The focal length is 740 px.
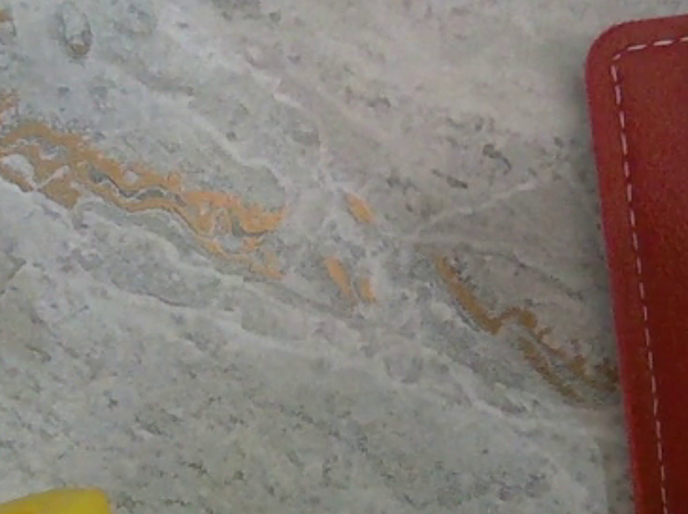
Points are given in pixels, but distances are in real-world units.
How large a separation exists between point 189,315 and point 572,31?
0.064 metres

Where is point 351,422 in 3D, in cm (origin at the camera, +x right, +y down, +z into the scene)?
(0.1, 2.3, 10.1)

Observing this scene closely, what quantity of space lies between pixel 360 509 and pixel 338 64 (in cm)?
6.0

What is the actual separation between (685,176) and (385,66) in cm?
4.1

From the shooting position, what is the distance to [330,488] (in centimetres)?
10.2

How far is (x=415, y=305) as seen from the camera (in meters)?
0.099

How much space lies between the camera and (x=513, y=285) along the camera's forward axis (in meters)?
0.096

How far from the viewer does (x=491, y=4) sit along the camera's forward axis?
0.095 meters

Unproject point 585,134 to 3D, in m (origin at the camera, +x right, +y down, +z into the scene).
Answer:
(0.031, -0.016, 0.093)

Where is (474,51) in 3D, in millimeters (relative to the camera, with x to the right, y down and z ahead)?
(17, -27, 95)

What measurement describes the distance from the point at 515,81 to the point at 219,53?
4.0cm

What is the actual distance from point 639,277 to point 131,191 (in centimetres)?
7.0

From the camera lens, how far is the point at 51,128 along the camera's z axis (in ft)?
0.353

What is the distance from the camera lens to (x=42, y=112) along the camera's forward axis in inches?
4.24

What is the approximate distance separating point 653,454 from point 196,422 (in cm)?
6.2

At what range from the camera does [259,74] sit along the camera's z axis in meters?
0.101

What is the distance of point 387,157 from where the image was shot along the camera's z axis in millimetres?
98

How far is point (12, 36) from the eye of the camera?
0.108 meters
